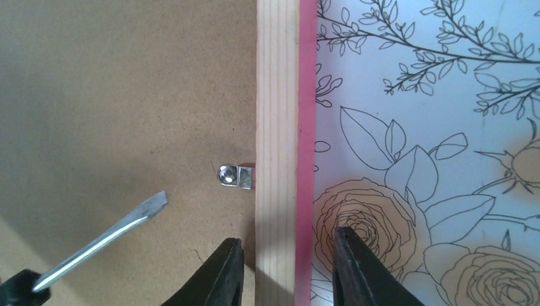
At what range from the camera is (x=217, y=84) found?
0.327ft

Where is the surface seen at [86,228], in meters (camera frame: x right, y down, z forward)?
(-0.092, 0.037, 0.136)

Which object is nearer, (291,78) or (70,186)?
(291,78)

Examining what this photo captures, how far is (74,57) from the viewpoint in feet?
0.433

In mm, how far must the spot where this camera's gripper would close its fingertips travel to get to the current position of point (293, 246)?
15

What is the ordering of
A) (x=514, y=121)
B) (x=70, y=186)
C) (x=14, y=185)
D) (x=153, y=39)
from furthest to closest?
(x=14, y=185), (x=70, y=186), (x=153, y=39), (x=514, y=121)

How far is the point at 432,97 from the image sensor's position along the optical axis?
0.275 ft

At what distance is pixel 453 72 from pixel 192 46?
8.9 centimetres

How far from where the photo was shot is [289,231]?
8.3cm

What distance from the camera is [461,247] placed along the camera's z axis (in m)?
0.083

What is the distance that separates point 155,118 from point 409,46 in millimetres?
97

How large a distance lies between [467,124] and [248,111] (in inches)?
2.68

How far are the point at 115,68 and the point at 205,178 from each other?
67mm

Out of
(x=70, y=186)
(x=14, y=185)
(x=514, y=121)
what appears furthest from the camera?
(x=14, y=185)

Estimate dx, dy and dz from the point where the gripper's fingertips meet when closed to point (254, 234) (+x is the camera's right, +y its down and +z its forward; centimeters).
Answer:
(-0.8, -0.5, 0.3)

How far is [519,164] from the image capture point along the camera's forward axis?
0.250 ft

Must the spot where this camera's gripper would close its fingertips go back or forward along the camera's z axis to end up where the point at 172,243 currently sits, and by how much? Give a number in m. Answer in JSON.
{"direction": "forward", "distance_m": 0.018}

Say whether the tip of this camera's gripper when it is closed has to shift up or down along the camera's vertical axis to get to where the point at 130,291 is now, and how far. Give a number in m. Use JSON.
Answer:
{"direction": "down", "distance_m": 0.029}

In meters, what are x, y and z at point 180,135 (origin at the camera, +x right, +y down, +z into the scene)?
(-0.036, -0.008, 0.108)

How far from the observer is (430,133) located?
85mm

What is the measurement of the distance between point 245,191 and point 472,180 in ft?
0.235

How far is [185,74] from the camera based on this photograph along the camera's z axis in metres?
0.106

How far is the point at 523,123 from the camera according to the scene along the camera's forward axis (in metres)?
0.075

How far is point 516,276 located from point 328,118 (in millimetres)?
72

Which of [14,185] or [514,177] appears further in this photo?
[14,185]

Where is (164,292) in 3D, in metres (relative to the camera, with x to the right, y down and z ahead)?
(-0.046, 0.059, 0.117)

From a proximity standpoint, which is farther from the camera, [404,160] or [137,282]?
[137,282]
